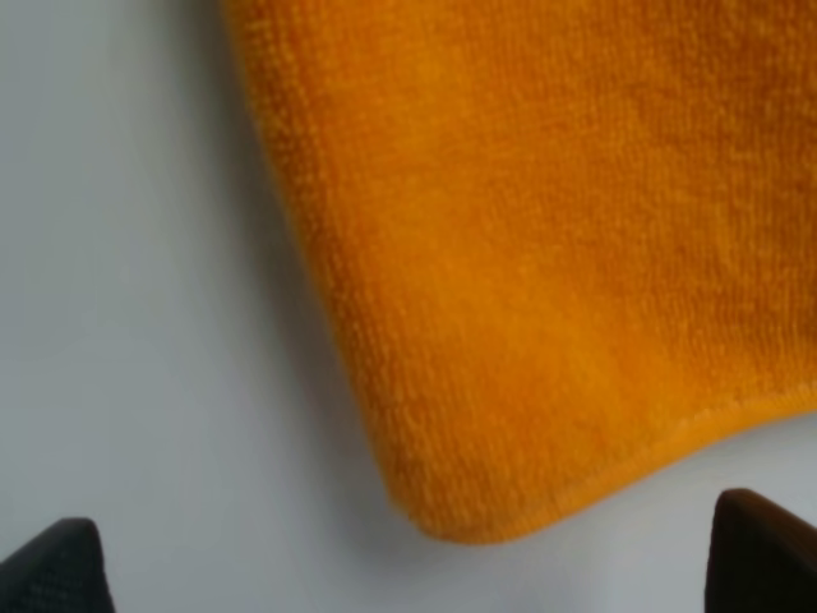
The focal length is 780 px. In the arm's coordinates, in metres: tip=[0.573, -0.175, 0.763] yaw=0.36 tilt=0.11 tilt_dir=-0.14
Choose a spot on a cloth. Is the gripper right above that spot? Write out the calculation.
Cloth: pixel (548, 230)
Where the gripper would land: (426, 502)
Error right in the picture ~ 0.021 m
Error up in the picture ~ 0.038 m
Picture right, in the arm's axes = (cos(yaw), sin(yaw)) = (cos(0.36), sin(0.36)) = (0.936, 0.352)
Picture up, in the arm's axes = (-sin(yaw), cos(yaw)) = (-0.352, 0.936)
Move = error right * picture right + error up * picture up = 0.021 * (0.936, 0.352) + 0.038 * (-0.352, 0.936) = (0.006, 0.043) m
New position = tip + move = (0.573, -0.175) + (0.006, 0.043) = (0.579, -0.132) m
Length of the move = sqrt(0.006**2 + 0.043**2) = 0.043 m
Lined up (within 0.02 m)? 0.043 >= 0.02, so no
